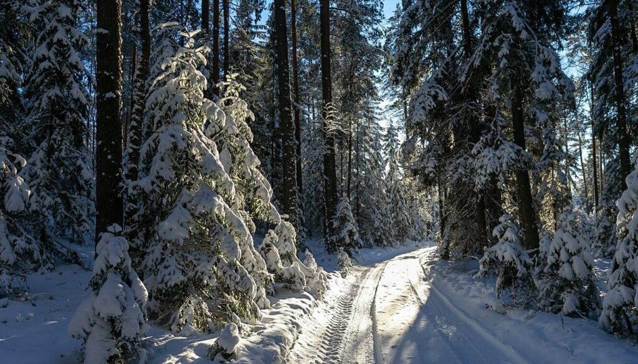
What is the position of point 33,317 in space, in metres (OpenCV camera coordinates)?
(-4.67, 2.22, 5.80)

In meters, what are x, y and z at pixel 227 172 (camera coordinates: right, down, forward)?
(-1.78, -0.19, 6.91)

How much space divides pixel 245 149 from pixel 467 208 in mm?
9723

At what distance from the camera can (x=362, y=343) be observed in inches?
260

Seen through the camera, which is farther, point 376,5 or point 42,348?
point 376,5

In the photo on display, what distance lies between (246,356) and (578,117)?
96.2 feet

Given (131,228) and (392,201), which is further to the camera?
(392,201)

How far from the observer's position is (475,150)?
11.2m

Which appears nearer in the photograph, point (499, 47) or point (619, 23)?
point (499, 47)

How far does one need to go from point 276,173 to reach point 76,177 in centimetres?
1550

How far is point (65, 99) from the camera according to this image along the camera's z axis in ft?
31.3

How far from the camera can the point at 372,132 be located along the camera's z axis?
33.6 meters

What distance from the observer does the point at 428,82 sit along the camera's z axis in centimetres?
1294

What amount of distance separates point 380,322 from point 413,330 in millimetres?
931

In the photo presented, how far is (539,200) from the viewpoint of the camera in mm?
17797

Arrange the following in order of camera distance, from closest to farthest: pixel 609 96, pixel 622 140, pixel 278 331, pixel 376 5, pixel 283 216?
pixel 278 331 → pixel 283 216 → pixel 622 140 → pixel 609 96 → pixel 376 5

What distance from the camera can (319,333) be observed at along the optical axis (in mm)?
7082

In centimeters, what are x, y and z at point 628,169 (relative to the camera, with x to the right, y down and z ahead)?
(998, -40, 1140)

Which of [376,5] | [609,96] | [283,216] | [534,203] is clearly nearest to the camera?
[283,216]

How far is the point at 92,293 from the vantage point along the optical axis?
4191 mm

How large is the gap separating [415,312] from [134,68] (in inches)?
876

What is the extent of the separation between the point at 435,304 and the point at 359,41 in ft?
52.2

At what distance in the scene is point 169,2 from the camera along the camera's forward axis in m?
18.1
